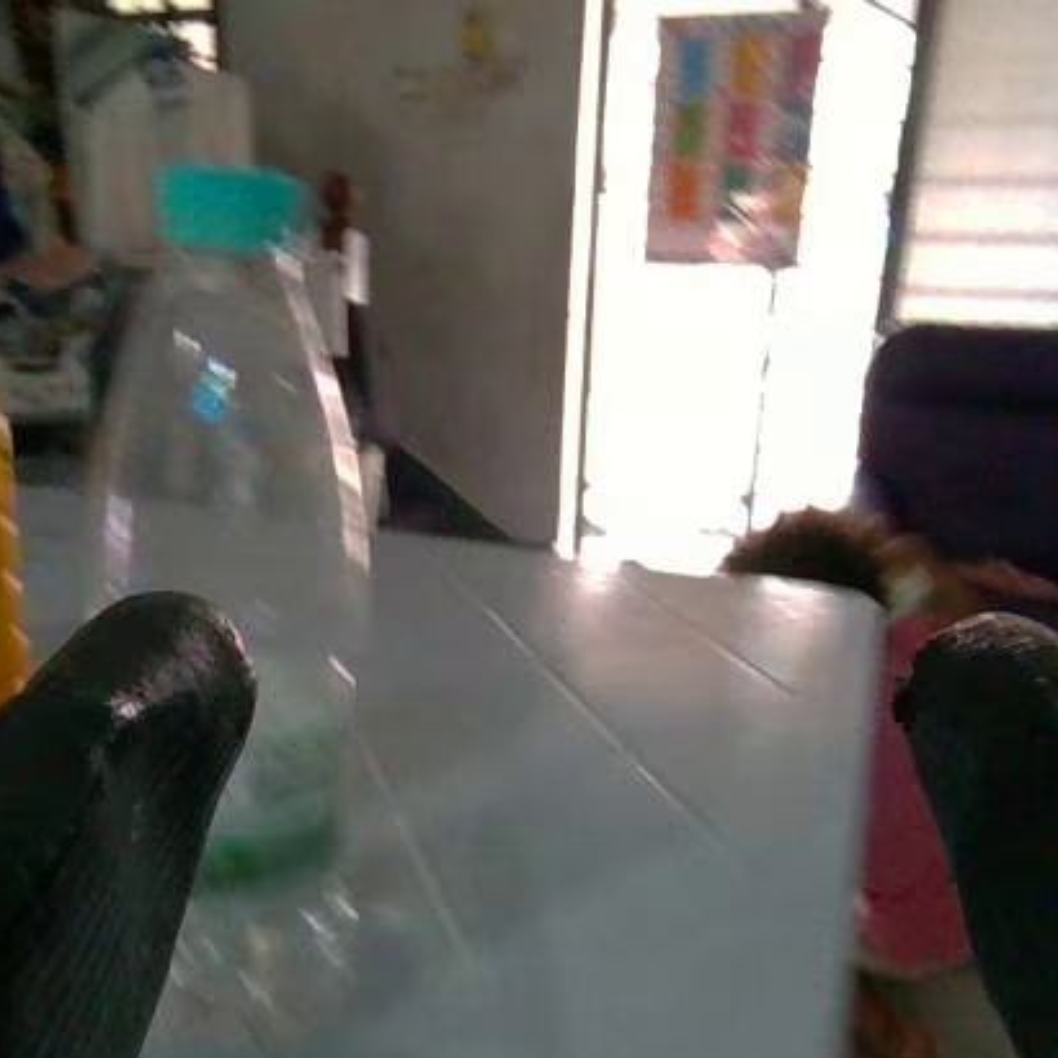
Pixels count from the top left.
> Would lifting the teal cap at pixel [215, 207] straight up in the picture leave it on the right side of the image?
No
> Going by the picture, should the teal cap at pixel [215, 207] be shifted left or right to make it less off-centre?
Right
